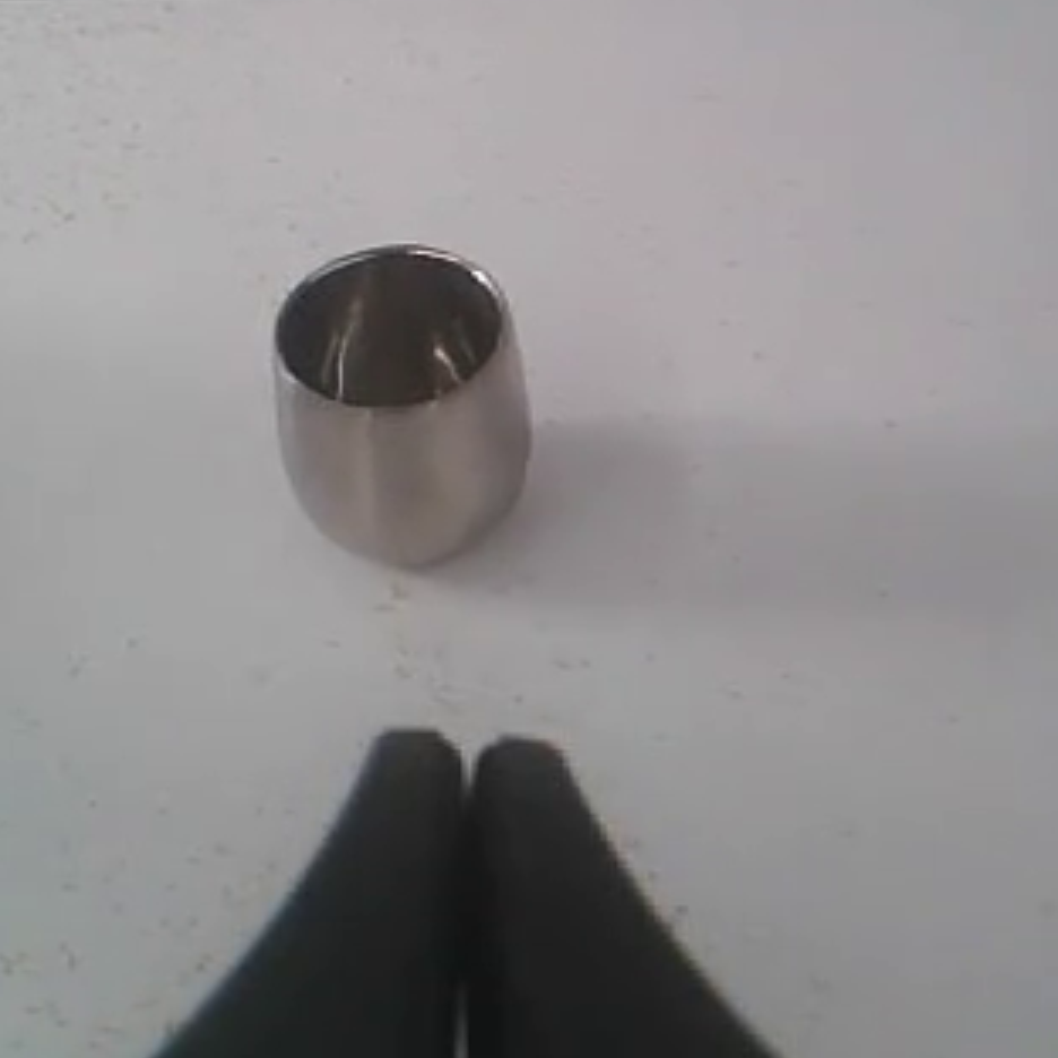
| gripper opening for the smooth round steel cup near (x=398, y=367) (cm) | 7.2 |
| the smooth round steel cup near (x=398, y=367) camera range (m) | 0.503 |
